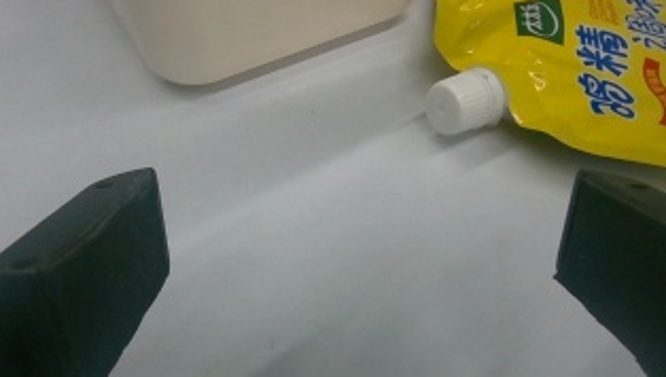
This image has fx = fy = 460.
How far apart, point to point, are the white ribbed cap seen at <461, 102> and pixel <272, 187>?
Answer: approximately 2.8 inches
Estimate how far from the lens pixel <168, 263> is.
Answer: approximately 3.7 inches
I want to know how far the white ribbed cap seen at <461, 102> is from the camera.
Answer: approximately 6.3 inches
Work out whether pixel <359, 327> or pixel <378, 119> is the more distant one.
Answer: pixel <378, 119>
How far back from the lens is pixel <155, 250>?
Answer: approximately 3.5 inches
